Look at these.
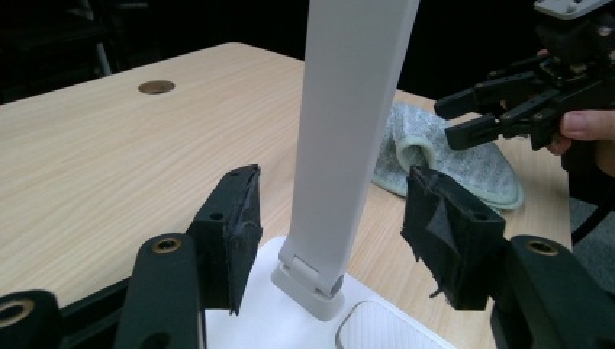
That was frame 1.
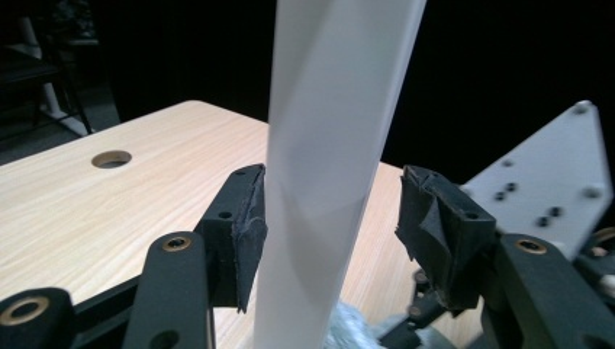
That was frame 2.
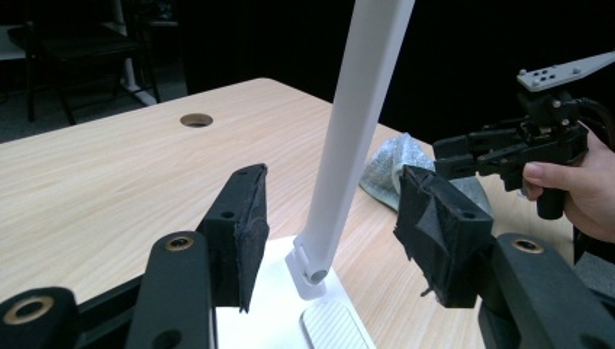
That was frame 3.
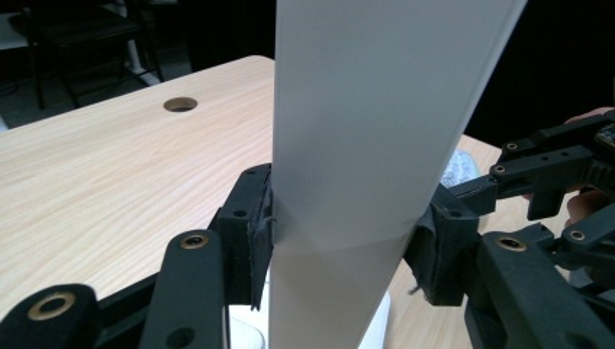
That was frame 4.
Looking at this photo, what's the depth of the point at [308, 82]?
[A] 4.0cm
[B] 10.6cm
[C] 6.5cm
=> C
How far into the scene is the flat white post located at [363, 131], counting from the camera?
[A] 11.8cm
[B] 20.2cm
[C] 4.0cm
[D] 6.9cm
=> D
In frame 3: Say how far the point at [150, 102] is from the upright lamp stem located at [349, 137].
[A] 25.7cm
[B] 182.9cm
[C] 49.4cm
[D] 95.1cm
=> B
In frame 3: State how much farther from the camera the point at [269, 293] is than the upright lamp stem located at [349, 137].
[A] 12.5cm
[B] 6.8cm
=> B
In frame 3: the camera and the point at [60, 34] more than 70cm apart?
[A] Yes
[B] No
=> A
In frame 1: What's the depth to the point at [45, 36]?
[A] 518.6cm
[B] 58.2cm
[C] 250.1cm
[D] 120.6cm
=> D
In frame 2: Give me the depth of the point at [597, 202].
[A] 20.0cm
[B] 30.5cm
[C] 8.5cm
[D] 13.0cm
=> D
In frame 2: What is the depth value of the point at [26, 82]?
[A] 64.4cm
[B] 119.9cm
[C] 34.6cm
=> B
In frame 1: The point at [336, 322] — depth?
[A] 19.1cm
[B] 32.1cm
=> A
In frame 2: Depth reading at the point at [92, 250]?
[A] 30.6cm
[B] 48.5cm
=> A
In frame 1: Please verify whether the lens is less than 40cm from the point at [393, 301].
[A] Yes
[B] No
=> A
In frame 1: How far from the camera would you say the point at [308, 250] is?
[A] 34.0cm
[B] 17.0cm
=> B
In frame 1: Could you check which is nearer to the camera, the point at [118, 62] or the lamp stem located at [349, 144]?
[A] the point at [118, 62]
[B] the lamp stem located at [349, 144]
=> B
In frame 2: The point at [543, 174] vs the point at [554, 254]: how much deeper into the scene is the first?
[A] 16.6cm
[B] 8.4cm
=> B
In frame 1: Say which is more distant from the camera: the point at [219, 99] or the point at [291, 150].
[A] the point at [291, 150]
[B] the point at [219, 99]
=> B
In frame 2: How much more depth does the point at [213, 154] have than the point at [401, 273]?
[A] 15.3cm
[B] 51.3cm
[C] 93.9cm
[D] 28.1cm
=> A
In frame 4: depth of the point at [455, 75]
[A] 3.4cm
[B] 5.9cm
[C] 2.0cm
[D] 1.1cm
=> B
